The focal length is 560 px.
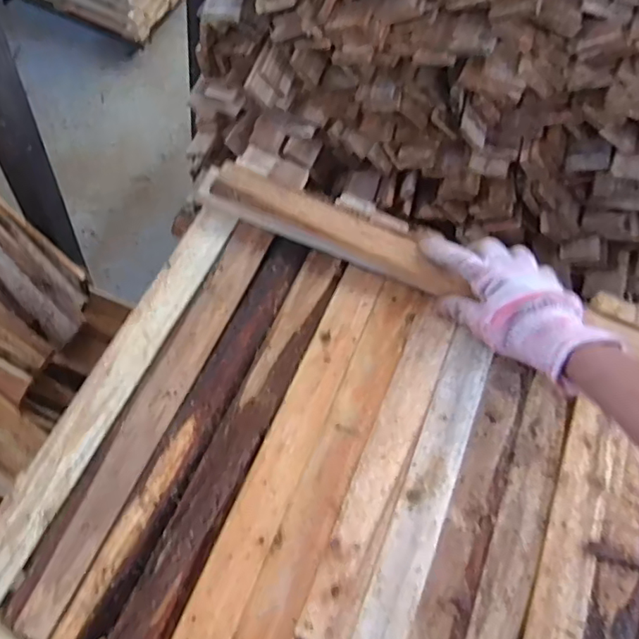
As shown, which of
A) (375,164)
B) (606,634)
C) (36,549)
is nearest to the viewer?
(36,549)

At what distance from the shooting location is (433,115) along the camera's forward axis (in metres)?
1.181

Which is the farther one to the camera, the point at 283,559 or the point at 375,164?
the point at 375,164

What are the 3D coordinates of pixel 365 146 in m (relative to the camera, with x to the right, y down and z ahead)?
(0.092, -0.389, 1.271)

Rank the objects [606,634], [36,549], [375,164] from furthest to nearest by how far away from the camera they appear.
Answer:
[375,164]
[606,634]
[36,549]

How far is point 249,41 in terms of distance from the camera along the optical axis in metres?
1.166

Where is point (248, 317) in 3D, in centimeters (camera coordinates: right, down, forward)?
(-7.5, -0.4, 55.8)

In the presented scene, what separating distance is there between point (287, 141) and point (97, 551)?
104.2cm

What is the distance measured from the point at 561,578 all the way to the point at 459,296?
0.247m

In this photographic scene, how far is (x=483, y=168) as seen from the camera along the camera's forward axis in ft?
3.902

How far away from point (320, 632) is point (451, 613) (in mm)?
106

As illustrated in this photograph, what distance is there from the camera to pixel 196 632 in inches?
17.26

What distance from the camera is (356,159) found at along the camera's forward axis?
1.300 meters

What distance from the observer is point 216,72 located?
1.272 meters

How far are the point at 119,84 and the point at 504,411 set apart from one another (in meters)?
2.270

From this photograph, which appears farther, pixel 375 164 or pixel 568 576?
pixel 375 164

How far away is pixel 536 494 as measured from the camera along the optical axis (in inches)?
21.28

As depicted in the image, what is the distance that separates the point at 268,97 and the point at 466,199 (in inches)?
19.23

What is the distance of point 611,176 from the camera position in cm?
115.3

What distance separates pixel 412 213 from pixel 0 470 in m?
1.002

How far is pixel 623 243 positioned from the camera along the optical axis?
1389 millimetres

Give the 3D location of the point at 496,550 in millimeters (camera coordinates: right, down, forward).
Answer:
(140, 190, 515)

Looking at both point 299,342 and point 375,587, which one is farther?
point 299,342
